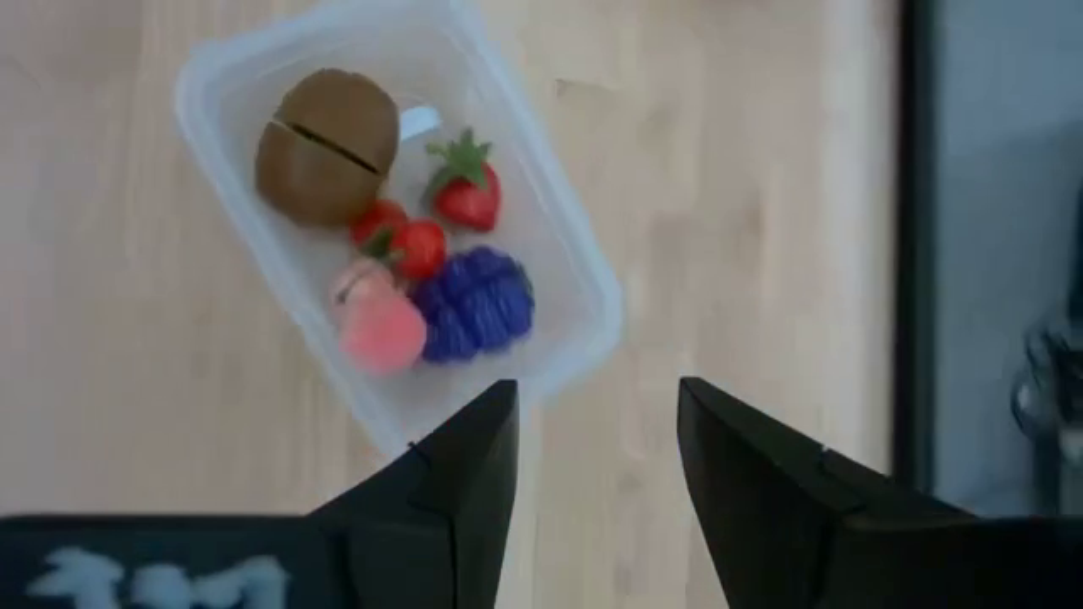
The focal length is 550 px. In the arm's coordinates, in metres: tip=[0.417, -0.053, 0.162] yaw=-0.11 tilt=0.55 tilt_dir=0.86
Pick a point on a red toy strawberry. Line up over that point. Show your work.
Red toy strawberry: pixel (464, 186)
Where the gripper would land: (452, 372)
Error right in the image ≈ -0.001 m
Error up in the image ≈ 0.083 m
Image right, in the arm's axes = (cos(yaw), sin(yaw)) = (cos(-0.11), sin(-0.11)) = (0.994, -0.110)
Image up, in the arm's axes = (-sin(yaw), cos(yaw)) = (0.110, 0.994)
Move = error right · image right + error up · image up = -0.001 · (0.994, -0.110) + 0.083 · (0.110, 0.994) = (0.008, 0.083) m
Target = tip + move = (0.417, -0.053) + (0.008, 0.083) = (0.425, 0.030) m
Length of the move = √(0.008² + 0.083²) = 0.083 m
Already lined up (within 0.02 m)? 0.083 ≥ 0.02, so no
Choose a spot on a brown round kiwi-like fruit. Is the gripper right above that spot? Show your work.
Brown round kiwi-like fruit: pixel (329, 142)
Where the gripper would land: (452, 372)
Error right in the image ≈ -0.057 m
Error up in the image ≈ 0.089 m
Image right, in the arm's axes = (cos(yaw), sin(yaw)) = (cos(-0.11), sin(-0.11)) = (0.994, -0.110)
Image up, in the arm's axes = (-sin(yaw), cos(yaw)) = (0.110, 0.994)
Move = error right · image right + error up · image up = -0.057 · (0.994, -0.110) + 0.089 · (0.110, 0.994) = (-0.047, 0.095) m
Target = tip + move = (0.417, -0.053) + (-0.047, 0.095) = (0.370, 0.042) m
Length of the move = √((-0.047)² + 0.095²) = 0.106 m
Lined up (within 0.02 m)? 0.106 ≥ 0.02, so no
